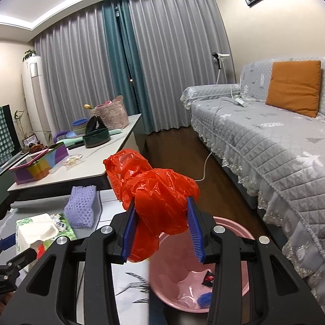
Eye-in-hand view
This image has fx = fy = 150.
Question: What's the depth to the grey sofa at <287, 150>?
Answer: 33.2 centimetres.

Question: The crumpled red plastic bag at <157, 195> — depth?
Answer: 10.8 centimetres.

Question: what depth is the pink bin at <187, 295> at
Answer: 37.5 centimetres.

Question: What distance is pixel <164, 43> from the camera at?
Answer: 169.9 centimetres.

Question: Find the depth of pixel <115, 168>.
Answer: 17.4 centimetres.

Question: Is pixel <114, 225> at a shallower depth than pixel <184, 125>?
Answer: Yep.

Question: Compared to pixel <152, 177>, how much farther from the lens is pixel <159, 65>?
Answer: 172.2 centimetres.

